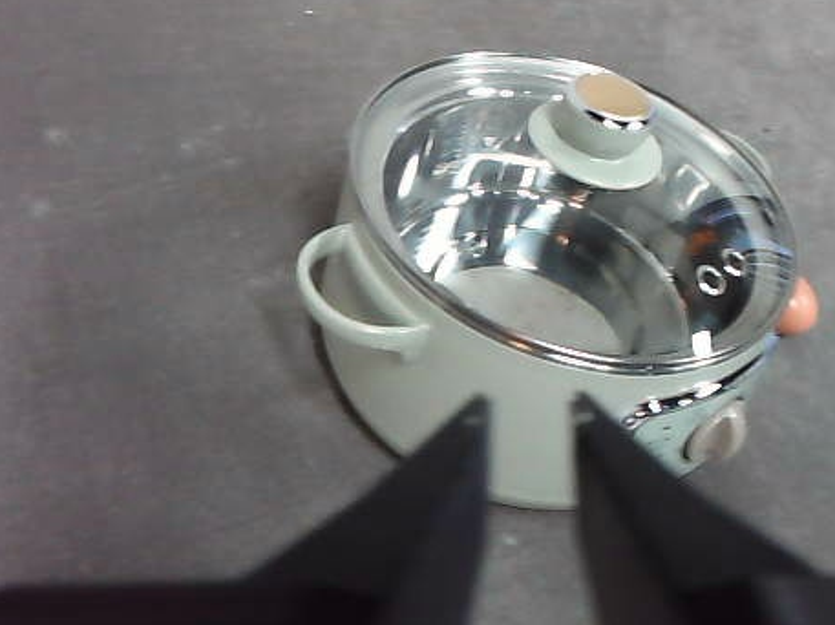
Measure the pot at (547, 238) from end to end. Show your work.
Physical size ≈ 21.2 cm
Opposite edges: (342, 196), (758, 372)
Size in the image = √((758 - 342)² + (372 - 196)²) = 452 px
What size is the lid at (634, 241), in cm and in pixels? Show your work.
Physical size ≈ 23.2 cm
Opposite edges: (361, 118), (782, 308)
Size in the image = √((782 - 361)² + (308 - 118)²) = 462 px
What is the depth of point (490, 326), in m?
0.34
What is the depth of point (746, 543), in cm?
8.5
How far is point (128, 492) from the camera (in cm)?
39.4
